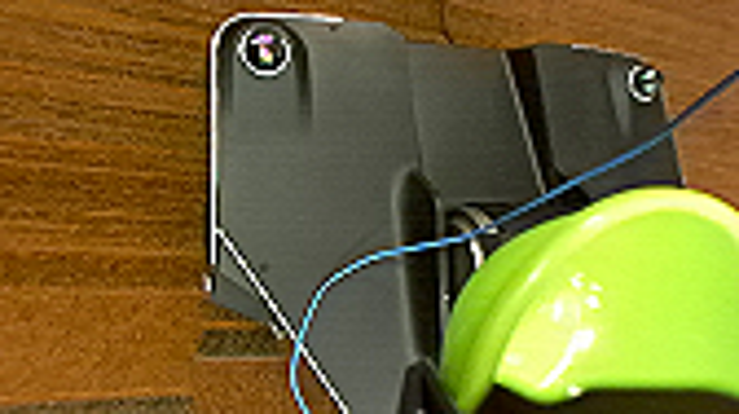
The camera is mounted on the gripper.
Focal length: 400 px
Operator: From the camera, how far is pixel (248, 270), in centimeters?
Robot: 38.5 centimeters
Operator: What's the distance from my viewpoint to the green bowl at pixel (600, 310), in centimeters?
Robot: 14.8 centimeters
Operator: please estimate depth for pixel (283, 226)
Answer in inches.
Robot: 15.8 inches
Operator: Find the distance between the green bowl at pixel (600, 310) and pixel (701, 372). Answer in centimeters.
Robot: 3.7 centimeters
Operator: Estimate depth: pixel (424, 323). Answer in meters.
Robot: 0.403 meters
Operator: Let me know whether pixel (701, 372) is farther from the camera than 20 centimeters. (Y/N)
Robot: N
